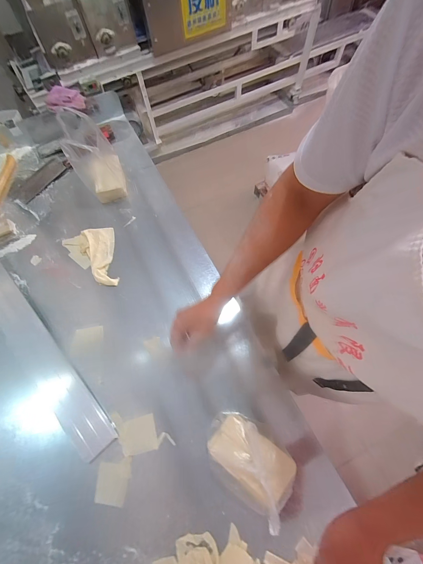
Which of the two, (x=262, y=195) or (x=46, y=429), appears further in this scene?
(x=262, y=195)

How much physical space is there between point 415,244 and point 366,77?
13.2 centimetres

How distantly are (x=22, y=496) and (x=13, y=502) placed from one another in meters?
0.019

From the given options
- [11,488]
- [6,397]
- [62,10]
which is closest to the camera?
[11,488]

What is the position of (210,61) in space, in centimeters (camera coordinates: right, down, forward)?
(-0.9, -196.0, 223.8)

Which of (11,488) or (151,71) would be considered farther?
(151,71)

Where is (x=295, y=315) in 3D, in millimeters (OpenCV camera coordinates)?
(169, 69, 482)

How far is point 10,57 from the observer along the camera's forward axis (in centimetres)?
153.1

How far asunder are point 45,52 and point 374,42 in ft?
6.395

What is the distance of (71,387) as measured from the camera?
59.8 centimetres

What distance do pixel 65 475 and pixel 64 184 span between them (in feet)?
2.966

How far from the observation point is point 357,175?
26.4cm

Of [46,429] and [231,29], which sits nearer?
[46,429]

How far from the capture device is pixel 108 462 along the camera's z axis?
1.711 feet

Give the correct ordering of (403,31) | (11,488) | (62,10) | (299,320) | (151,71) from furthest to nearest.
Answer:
(151,71) > (62,10) > (11,488) > (299,320) > (403,31)

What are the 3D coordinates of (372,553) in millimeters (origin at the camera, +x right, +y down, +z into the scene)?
(211, 356, 298)

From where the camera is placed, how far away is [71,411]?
1.896 ft

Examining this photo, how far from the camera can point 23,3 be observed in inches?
54.60

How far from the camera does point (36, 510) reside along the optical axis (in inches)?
19.22

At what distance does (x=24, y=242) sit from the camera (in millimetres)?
795

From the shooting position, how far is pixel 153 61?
1682mm

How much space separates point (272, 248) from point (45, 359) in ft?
2.241

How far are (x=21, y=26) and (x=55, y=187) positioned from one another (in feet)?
4.623
